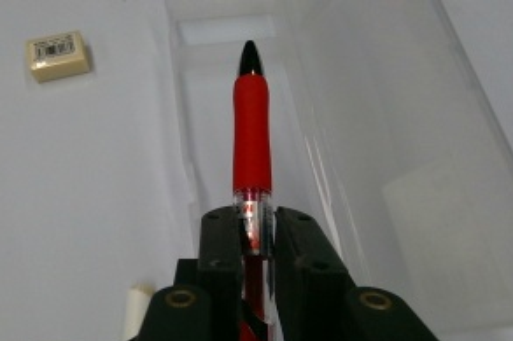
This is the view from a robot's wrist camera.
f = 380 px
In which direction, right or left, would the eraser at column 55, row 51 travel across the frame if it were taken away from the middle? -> left
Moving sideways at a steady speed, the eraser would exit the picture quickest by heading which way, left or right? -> left
